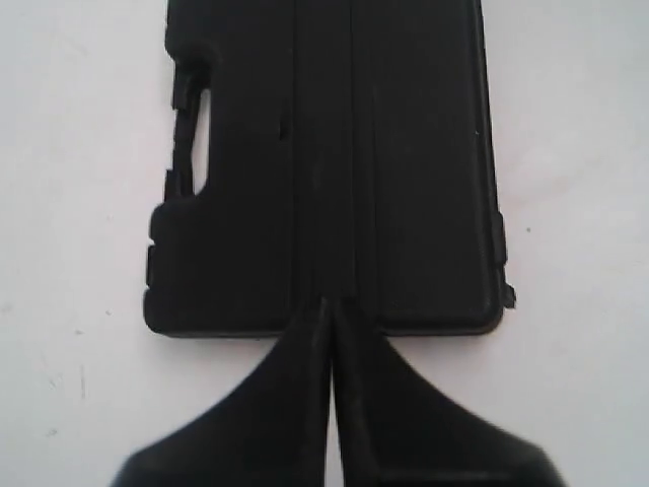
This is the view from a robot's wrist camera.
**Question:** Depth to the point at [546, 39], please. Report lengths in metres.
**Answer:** The camera is 0.338 metres from the point at [546, 39].

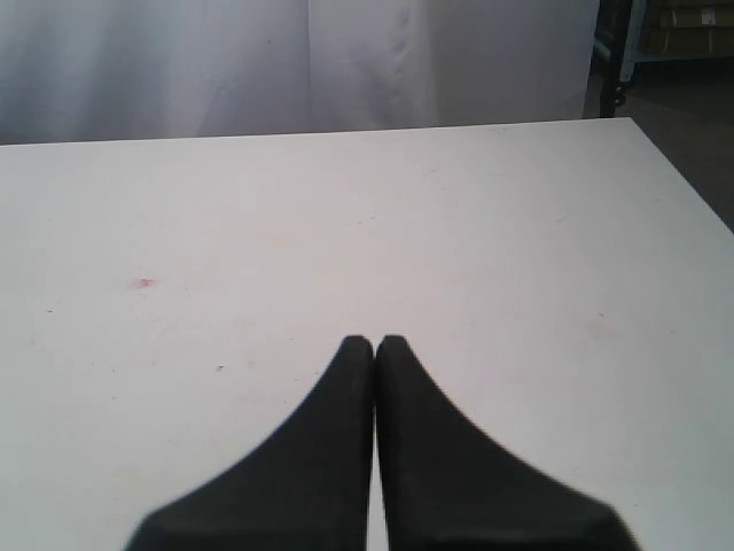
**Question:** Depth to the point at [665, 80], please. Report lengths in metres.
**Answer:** The camera is 2.755 metres from the point at [665, 80].

